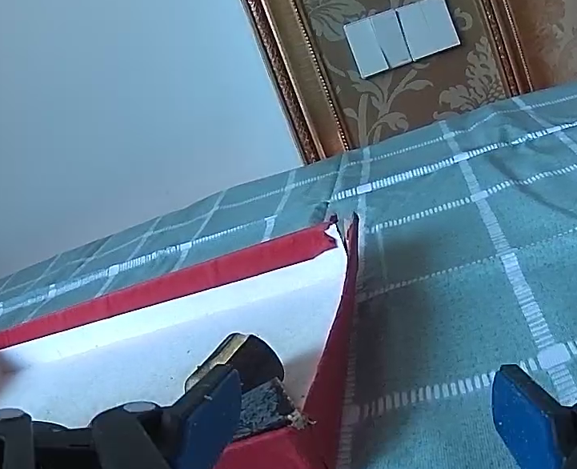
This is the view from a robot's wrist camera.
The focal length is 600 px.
The distance separating the surface at [290, 130] and the surface at [398, 204] is roughly four hundred seventy-three millimetres.
Seen from the camera, the surface at [293, 126] lies at a depth of nine hundred four millimetres.
Of the surface at [359, 375] and the surface at [322, 285], the more remote from the camera is the surface at [322, 285].
The direct distance between the surface at [178, 187] and the surface at [322, 285] works out to six hundred fifty-four millimetres.
